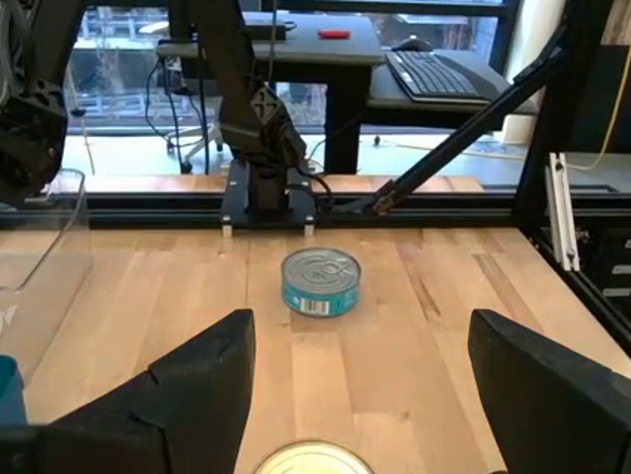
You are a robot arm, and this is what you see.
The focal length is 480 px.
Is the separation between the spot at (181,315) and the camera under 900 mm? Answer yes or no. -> Yes.
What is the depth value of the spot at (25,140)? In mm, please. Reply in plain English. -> 314 mm, roughly.
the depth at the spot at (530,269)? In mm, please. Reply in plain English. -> Its depth is about 608 mm.
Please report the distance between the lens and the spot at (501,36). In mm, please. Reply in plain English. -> It's about 3515 mm away.
